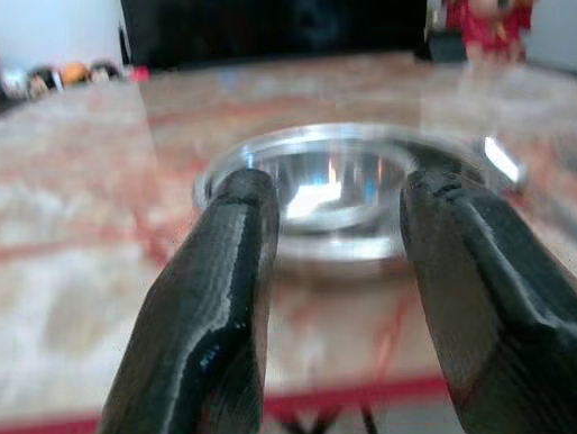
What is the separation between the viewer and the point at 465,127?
49.2 centimetres

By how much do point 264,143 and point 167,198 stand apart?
0.122 m

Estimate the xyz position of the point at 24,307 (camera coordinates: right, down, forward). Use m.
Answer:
(-0.143, 0.049, 0.238)

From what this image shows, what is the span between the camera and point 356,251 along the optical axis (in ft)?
0.613

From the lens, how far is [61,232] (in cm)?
32.3

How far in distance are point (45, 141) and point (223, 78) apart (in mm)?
524

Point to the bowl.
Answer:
(327, 184)

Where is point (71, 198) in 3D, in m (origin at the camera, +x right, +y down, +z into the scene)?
(-0.187, -0.016, 0.382)

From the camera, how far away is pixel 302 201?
0.274 metres

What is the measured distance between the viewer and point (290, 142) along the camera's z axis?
284mm

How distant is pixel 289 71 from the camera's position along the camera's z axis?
1.044m

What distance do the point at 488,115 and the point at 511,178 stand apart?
24.2 centimetres

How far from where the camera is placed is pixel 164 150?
1.622 feet

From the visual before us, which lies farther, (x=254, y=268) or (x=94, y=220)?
(x=94, y=220)

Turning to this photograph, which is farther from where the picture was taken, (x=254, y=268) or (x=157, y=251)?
(x=157, y=251)

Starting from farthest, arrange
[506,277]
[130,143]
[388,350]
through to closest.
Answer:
[130,143]
[388,350]
[506,277]

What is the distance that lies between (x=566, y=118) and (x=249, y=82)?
1.960 feet

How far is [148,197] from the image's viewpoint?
1.223 ft
